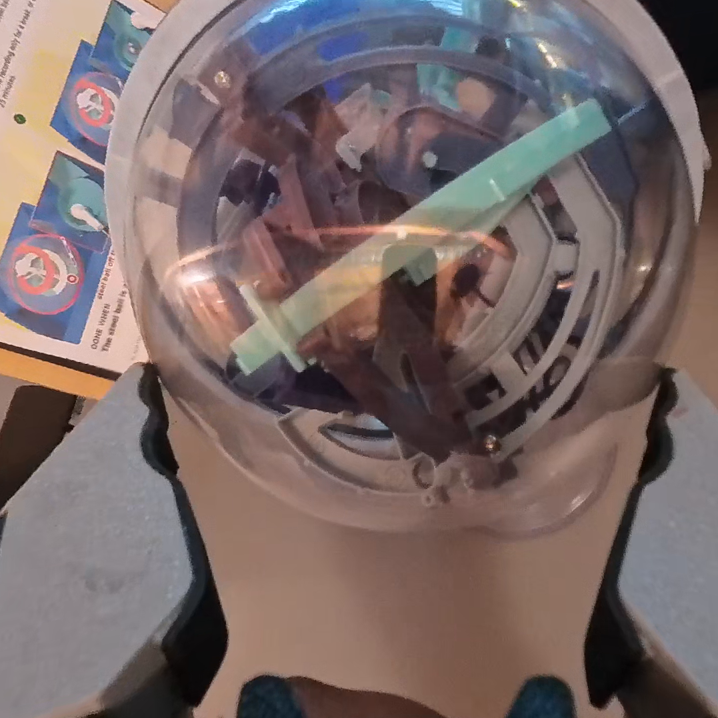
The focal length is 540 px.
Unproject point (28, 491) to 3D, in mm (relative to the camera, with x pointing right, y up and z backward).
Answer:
(-53, -22, -91)

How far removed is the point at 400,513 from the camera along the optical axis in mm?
116

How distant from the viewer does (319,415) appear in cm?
11.0

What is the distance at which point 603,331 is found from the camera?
0.105 metres

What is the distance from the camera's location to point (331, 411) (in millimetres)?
110

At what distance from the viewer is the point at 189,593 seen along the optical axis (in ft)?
0.232

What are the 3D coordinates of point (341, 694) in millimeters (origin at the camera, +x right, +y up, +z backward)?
(-6, -146, -222)

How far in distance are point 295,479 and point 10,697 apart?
6.3cm

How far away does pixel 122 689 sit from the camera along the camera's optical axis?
60 mm

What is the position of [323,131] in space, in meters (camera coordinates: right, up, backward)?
(-0.006, 0.044, -0.111)

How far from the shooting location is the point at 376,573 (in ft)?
1.018

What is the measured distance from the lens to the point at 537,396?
0.347ft

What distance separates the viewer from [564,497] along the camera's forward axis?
10.53 inches

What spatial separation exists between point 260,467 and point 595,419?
2.89 inches
